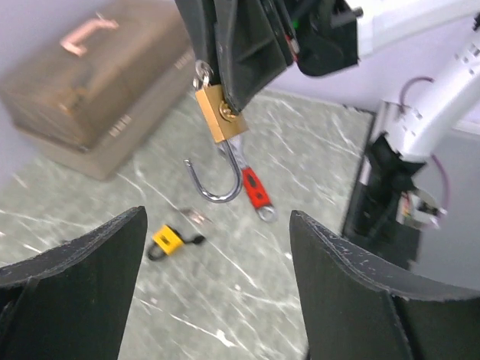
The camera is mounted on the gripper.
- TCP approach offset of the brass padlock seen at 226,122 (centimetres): 7
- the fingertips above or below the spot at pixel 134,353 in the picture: above
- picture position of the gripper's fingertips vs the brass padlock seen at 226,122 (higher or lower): lower
